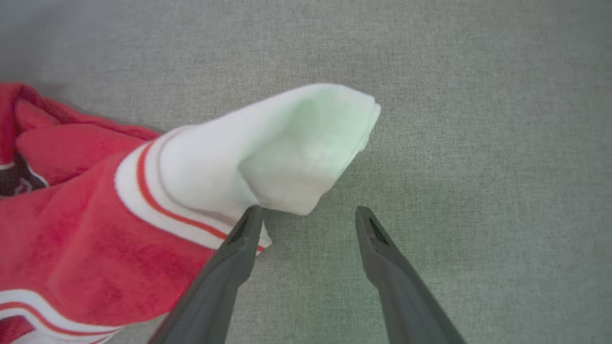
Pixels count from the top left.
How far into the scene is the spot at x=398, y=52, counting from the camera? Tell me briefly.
Somewhere near 16 cm.
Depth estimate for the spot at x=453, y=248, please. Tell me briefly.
The camera is 13 cm from the spot at x=453, y=248.
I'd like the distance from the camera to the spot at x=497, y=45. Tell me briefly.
Roughly 16 cm from the viewpoint.
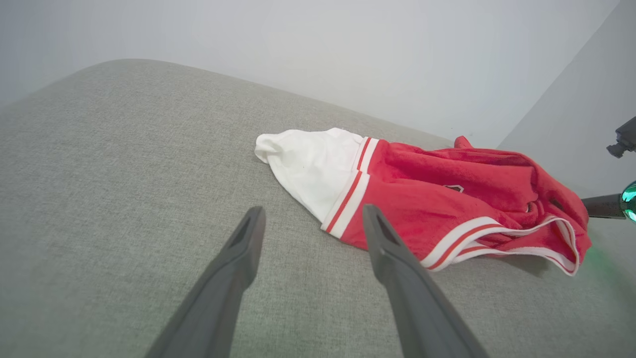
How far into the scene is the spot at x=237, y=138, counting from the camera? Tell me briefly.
Somewhere near 26 cm.
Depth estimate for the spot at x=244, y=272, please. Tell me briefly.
The camera is 8 cm from the spot at x=244, y=272.
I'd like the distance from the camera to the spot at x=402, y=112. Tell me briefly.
Roughly 65 cm from the viewpoint.
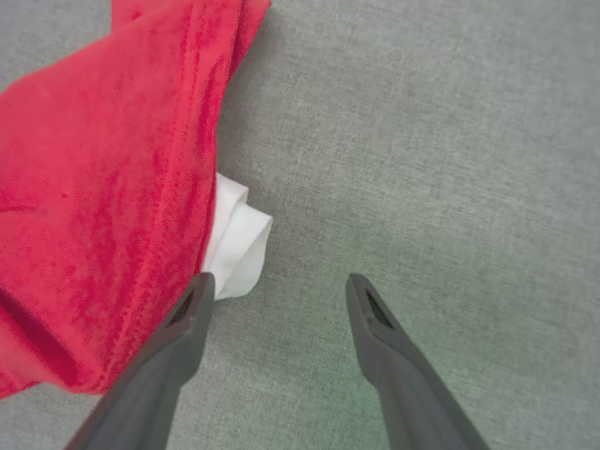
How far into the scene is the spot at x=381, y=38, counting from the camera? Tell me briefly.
Somewhere near 16 cm.
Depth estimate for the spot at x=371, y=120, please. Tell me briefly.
The camera is 16 cm from the spot at x=371, y=120.
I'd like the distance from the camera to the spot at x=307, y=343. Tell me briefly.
Roughly 14 cm from the viewpoint.
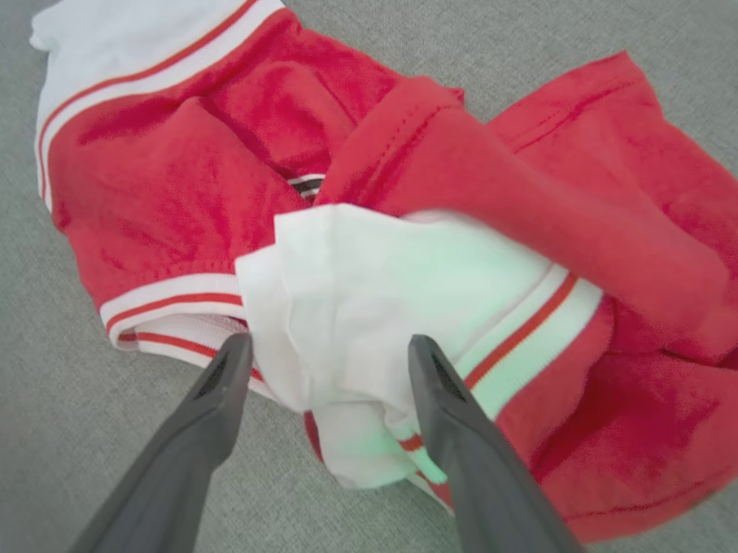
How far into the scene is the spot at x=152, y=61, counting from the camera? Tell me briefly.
Somewhere near 18 cm.
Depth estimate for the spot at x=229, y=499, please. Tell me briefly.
The camera is 17 cm from the spot at x=229, y=499.
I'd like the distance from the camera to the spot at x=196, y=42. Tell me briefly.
Roughly 18 cm from the viewpoint.
